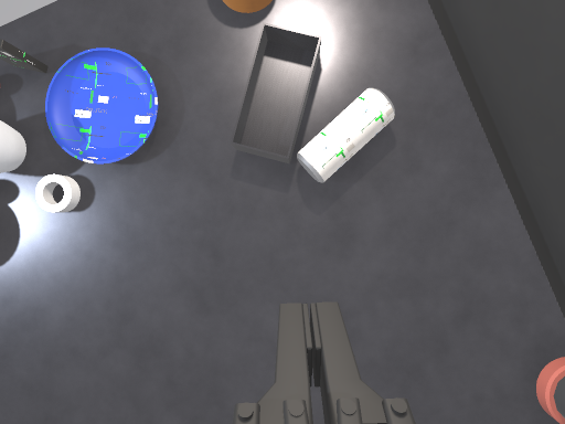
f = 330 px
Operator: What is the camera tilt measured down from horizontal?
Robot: roughly 87°
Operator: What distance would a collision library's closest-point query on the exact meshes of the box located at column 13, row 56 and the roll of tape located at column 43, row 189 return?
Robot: roughly 155 millimeters
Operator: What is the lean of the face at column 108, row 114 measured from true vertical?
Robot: roughly 90°
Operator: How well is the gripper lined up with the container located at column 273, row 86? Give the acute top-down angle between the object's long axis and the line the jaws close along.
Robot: roughly 73°
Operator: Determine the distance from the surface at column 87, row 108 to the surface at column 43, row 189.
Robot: roughly 133 millimeters
